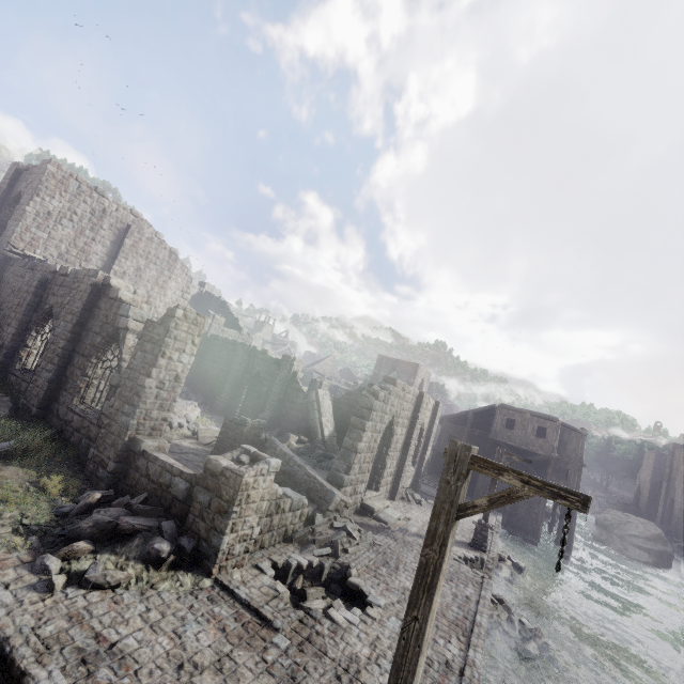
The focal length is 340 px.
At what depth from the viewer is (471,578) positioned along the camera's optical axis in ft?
41.5

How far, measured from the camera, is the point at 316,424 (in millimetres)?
23453

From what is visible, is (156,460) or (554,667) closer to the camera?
(156,460)

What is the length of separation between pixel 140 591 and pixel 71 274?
14050 millimetres

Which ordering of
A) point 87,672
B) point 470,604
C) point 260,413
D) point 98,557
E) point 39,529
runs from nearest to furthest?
1. point 87,672
2. point 98,557
3. point 39,529
4. point 470,604
5. point 260,413

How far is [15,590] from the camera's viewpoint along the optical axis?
5.97m

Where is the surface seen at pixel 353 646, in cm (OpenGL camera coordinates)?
(24, -645, -725)

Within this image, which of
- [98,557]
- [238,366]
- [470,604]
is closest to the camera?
[98,557]

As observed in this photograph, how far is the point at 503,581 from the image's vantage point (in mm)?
17688

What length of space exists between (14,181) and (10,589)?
25820 mm

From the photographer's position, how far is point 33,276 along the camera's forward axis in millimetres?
16719

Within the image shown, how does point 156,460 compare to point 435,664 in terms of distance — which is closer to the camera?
point 435,664

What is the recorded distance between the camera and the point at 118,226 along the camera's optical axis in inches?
907

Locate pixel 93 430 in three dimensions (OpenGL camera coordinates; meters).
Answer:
(-8.40, -2.98, -11.56)

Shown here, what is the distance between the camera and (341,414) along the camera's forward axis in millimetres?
28750

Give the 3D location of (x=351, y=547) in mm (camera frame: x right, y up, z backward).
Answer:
(304, -6876, -11430)

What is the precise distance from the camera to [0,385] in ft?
49.9

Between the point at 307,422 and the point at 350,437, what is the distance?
390 inches

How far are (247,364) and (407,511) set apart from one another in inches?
647

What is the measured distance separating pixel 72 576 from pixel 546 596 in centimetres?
2170

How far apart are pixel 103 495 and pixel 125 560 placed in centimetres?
254

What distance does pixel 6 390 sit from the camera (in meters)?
14.1
